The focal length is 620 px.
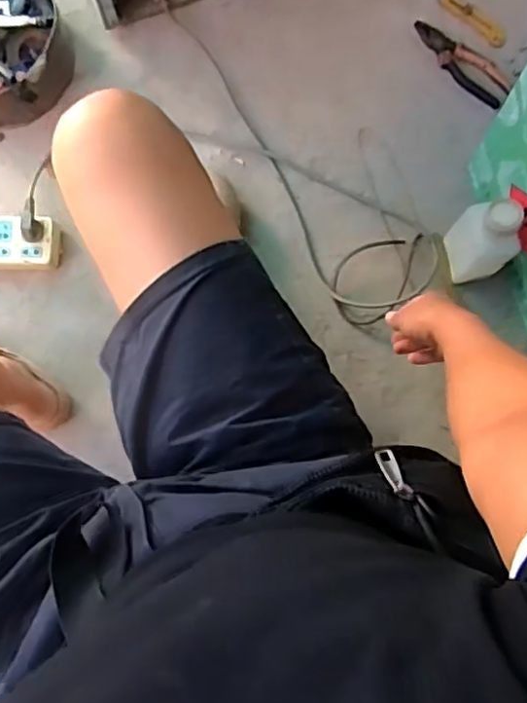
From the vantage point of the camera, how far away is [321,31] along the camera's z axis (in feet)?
3.423

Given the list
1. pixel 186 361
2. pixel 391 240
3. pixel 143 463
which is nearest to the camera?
pixel 186 361

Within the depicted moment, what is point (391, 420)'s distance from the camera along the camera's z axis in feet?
3.004

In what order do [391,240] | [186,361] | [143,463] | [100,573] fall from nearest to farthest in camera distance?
[100,573]
[186,361]
[143,463]
[391,240]

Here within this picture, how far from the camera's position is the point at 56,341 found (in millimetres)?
994

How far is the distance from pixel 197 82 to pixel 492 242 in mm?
541

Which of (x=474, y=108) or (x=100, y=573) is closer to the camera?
(x=100, y=573)

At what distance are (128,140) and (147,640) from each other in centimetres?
37.0

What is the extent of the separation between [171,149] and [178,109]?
1.825ft

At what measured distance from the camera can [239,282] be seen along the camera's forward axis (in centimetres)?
48.3

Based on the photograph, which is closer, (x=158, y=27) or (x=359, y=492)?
(x=359, y=492)

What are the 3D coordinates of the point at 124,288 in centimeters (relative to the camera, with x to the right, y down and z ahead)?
(-11.4, -5.1, 50.7)

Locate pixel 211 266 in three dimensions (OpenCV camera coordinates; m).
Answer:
(-0.040, -0.065, 0.476)

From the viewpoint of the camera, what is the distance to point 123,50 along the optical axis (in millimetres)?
1035

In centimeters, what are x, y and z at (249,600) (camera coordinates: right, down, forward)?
(-0.6, 9.7, 23.8)

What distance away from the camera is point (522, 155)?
0.829 meters

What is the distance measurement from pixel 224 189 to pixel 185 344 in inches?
21.27

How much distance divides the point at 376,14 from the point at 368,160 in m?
0.252

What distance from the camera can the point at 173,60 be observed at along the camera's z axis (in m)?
1.032

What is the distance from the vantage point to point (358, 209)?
99.0 cm

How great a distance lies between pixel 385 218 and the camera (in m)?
0.985

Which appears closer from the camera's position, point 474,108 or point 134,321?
point 134,321

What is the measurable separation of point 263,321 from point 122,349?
0.130 metres
